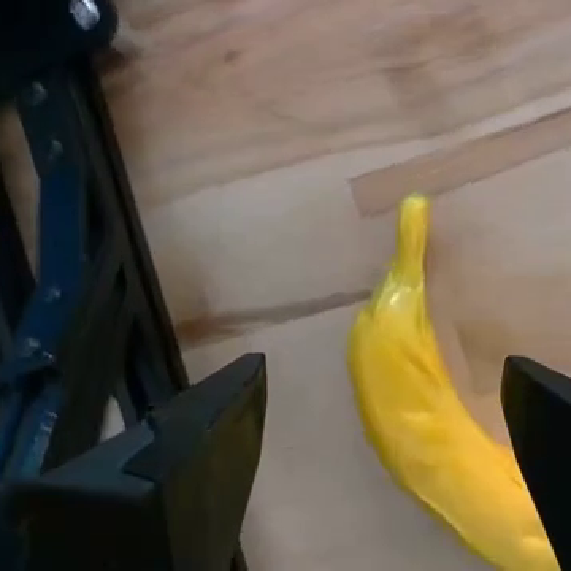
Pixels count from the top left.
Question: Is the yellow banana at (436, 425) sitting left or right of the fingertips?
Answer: right

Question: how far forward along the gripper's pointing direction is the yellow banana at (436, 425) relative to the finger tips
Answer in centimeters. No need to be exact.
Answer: 4

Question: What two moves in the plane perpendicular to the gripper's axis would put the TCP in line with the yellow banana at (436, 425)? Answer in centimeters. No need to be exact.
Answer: 2 to the right and 4 down

